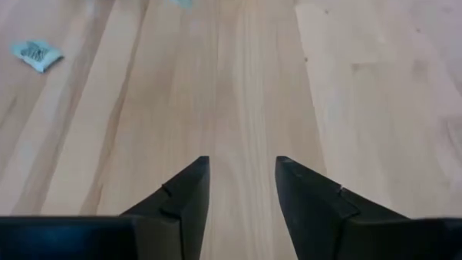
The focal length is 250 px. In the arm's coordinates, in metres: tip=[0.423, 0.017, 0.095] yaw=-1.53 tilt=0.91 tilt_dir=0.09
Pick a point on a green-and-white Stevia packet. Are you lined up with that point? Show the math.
Green-and-white Stevia packet: at (34, 51)
Where the gripper would land if lowered straight down: (239, 213)
Error right in the image ≈ -0.228 m
Error up in the image ≈ 0.179 m
Image right, in the arm's axes = (cos(yaw), sin(yaw)) = (cos(-1.53), sin(-1.53)) = (0.041, -0.999)
Image up, in the arm's axes = (-sin(yaw), cos(yaw)) = (0.999, 0.041)
Move = error right × image right + error up × image up = -0.228 × (0.041, -0.999) + 0.179 × (0.999, 0.041) = (0.169, 0.235) m
New position = tip + move = (0.423, 0.017) + (0.169, 0.235) = (0.592, 0.252) m
Distance to move = √(0.169² + 0.235²) = 0.289 m
Lined up (within 0.02 m)? 0.289 ≥ 0.02, so no
